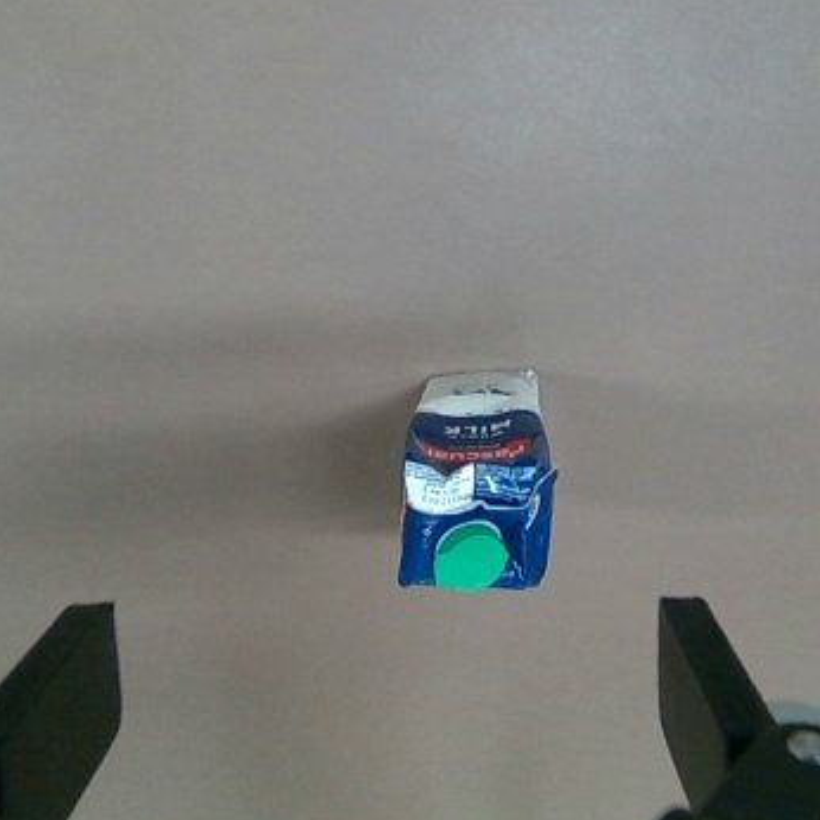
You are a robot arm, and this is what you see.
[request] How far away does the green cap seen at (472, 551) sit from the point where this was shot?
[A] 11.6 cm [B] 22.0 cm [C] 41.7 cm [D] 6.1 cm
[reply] C
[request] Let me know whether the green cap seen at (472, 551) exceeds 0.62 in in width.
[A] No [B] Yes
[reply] B
